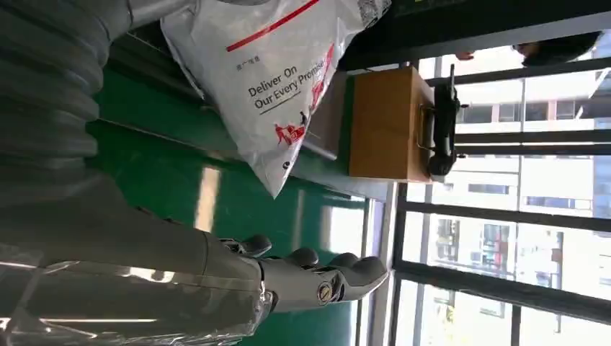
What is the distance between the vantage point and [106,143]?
26.4cm

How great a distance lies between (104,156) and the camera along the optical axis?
0.263m

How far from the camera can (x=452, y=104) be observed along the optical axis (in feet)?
1.709

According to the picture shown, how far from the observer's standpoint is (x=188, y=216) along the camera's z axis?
1.096 ft

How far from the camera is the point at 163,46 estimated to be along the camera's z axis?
256 mm

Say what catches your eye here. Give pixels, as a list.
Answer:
- parcel (273, 79)

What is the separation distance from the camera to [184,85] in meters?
0.275

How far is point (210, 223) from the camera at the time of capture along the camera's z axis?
35.9 centimetres

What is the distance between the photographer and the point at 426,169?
580 mm
